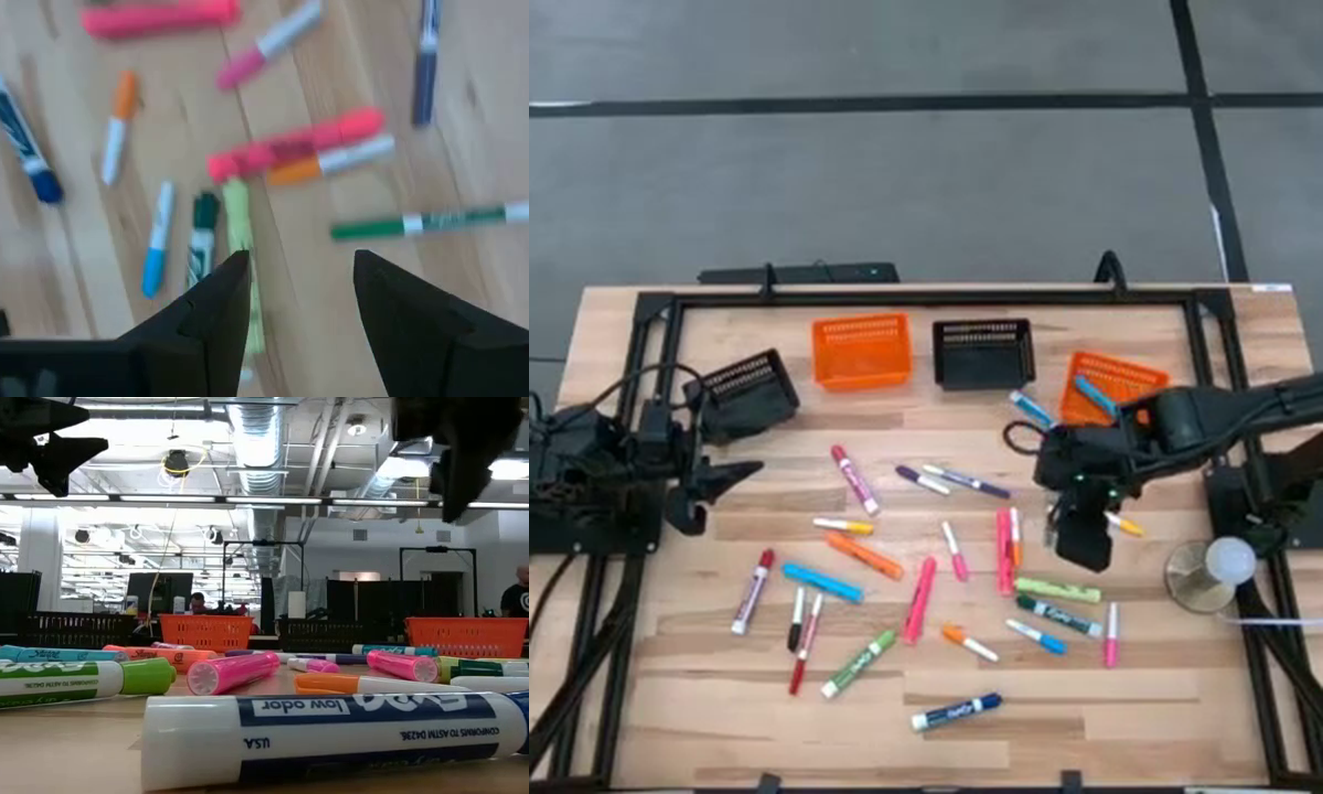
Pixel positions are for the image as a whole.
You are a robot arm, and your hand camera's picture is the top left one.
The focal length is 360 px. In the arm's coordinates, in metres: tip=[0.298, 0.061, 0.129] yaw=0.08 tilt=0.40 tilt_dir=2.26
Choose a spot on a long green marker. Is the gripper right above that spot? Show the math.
Long green marker: pixel (443, 221)
Where the gripper would land: (331, 220)
Gap right in the image ~ 0.070 m
Gap up in the image ~ 0.001 m
Image right, in the arm's axes = (cos(yaw), sin(yaw)) = (cos(0.08), sin(0.08)) = (0.997, 0.080)
Image up, in the arm's axes = (-sin(yaw), cos(yaw)) = (-0.080, 0.997)
Move = gap right * image right + gap up * image up = 0.070 * (0.997, 0.080) + 0.001 * (-0.080, 0.997) = (0.070, 0.007) m
New position = tip + move = (0.298, 0.061) + (0.070, 0.007) = (0.368, 0.068) m
Length of the move = sqrt(0.070**2 + 0.007**2) = 0.070 m
Lined up (within 0.02 m)? 0.070 >= 0.02, so no
